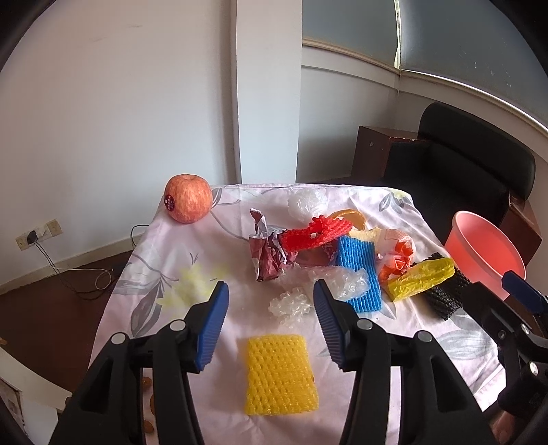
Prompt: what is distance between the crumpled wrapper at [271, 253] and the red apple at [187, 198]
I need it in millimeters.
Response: 157 millimeters

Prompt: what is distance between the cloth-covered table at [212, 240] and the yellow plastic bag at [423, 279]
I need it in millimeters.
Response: 291 millimeters

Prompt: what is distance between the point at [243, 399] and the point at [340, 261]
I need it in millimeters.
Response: 176 millimeters

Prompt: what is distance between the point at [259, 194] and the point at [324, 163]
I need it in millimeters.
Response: 1069 millimeters

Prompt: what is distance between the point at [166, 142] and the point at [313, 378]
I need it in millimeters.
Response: 929 millimeters

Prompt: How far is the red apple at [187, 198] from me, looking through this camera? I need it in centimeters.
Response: 29.8 centimeters

